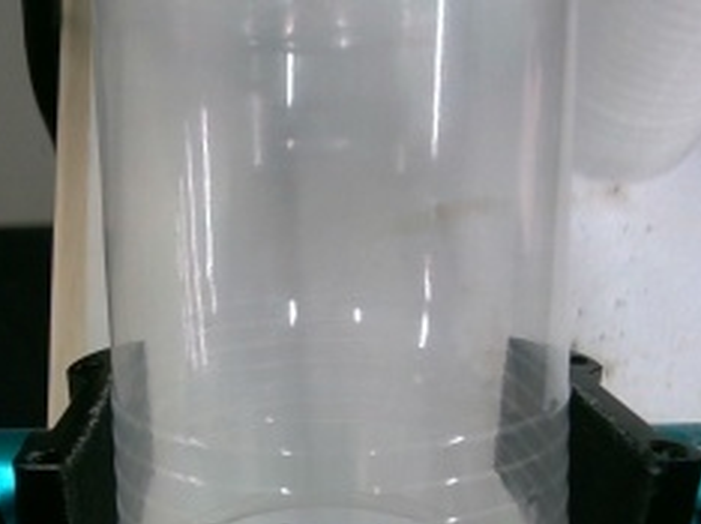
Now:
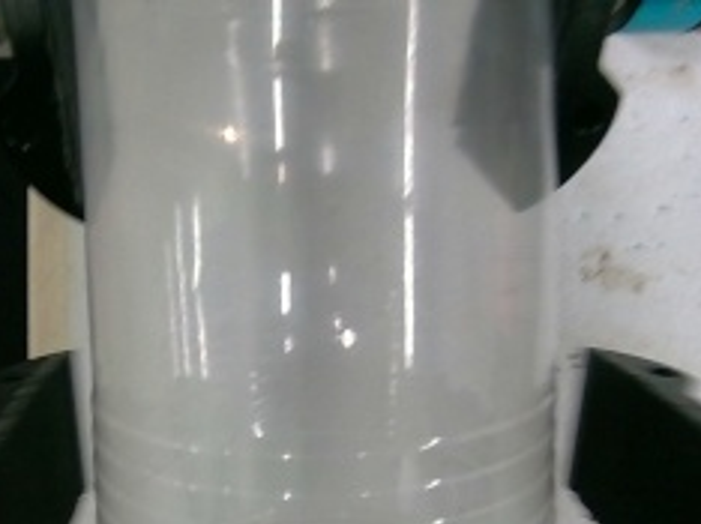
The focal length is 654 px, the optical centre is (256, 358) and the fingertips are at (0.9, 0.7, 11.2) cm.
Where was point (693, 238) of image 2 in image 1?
[650, 327]
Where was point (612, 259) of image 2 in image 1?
[580, 348]
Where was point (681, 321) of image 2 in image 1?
[653, 401]
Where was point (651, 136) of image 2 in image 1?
[598, 244]
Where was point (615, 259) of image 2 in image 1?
[583, 348]
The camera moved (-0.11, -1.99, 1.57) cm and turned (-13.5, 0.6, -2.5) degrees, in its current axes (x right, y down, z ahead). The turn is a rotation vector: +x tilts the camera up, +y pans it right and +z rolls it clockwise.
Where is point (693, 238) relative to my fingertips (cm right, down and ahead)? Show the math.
In image 1: (650, 327)
Lens distortion: small
Corrected for the turn = (650, 327) rotated by (13.5, -0.6, 2.5) degrees = (659, 187)
Shift in y = 187 − 238 = -51 px
Pixels from centre = 187 − 358 = -171 px
Depth = (focal length × move down − pixels from centre × move ahead) ÷ shift = (654 × (-1.99) − (-171) × 1.57) ÷ (-51) = (-1301.46 − (-268.47)) ÷ (-51) = -1032.99 ÷ (-51) = 20.3 cm
Right of the camera = (x − centre x) × depth ÷ focal length = (693 − 256) × 20.3 ÷ 654 = 13.6 cm
Down from the camera = (y − centre y) × depth ÷ focal length = (238 − 358) × 20.3 ÷ 654 = -3.7 cm
Offset = (right, down, depth) − fingertips = (13.6, -3.7, 20.3) − (0.9, 0.7, 11.2) = (12.7, -4.4, 9.1) cm
If I closed now, would that point be between the fingertips? no
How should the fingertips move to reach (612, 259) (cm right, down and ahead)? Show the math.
In image 1: (580, 348)
Lens distortion: small
Corrected for the turn = (580, 348) rotated by (13.5, -0.6, 2.5) degrees = (584, 206)
Shift in y = 206 − 259 = -53 px
Pixels from centre = 206 − 358 = -152 px
Depth = (focal length × move down − pixels from centre × move ahead) ÷ shift = (654 × (-1.99) − (-152) × 1.57) ÷ (-53) = (-1301.46 − (-238.64)) ÷ (-53) = -1062.82 ÷ (-53) = 20.1 cm
Right of the camera = (x − centre x) × depth ÷ focal length = (612 − 256) × 20.1 ÷ 654 = 10.9 cm
Down from the camera = (y − centre y) × depth ÷ focal length = (259 − 358) × 20.1 ÷ 654 = -3.0 cm
Offset = (right, down, depth) − fingertips = (10.9, -3.0, 20.1) − (0.9, 0.7, 11.2) = (10.0, -3.7, 8.9) cm
If I closed now, would that point be between the fingertips? no
